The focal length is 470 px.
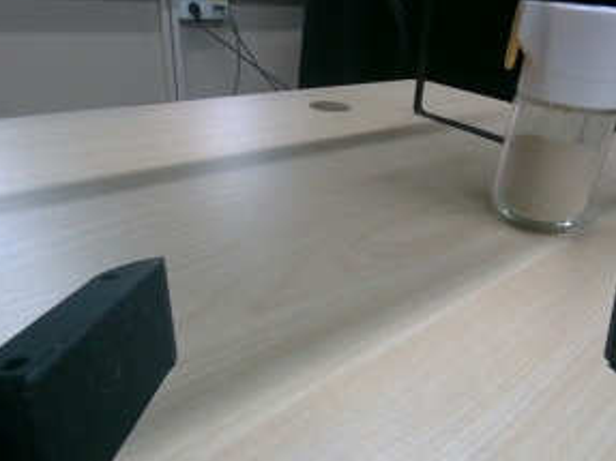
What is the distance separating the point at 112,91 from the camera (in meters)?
1.522

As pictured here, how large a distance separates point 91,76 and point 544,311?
1.553 metres

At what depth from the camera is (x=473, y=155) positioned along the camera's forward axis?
1.414ft

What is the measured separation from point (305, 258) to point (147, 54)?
148.7cm

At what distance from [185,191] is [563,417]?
26.2cm

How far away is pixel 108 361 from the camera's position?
0.073 meters

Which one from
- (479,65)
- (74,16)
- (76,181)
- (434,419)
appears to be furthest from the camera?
(74,16)

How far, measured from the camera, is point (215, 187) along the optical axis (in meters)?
0.339

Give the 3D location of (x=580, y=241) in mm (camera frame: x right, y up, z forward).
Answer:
(180, -7, 291)

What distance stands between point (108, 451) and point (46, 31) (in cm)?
157.5

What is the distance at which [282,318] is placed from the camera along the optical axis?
21.4cm

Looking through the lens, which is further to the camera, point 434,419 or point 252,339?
point 252,339

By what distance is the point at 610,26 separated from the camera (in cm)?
22.1

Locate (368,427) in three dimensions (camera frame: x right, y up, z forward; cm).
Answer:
(2.1, -7.0, 16.2)

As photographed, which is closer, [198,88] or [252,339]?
[252,339]

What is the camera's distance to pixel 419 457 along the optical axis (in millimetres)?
151

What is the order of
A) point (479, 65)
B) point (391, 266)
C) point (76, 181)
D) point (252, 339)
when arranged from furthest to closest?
point (479, 65)
point (76, 181)
point (391, 266)
point (252, 339)

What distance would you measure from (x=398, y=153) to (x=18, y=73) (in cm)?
134.1

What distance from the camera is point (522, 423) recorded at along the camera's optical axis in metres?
0.164

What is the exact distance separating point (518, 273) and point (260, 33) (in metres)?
1.670

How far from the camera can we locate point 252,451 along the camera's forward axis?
0.154 meters

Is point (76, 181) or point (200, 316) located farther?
point (76, 181)

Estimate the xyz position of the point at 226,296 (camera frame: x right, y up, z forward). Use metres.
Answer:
(-0.039, -0.032, 0.227)
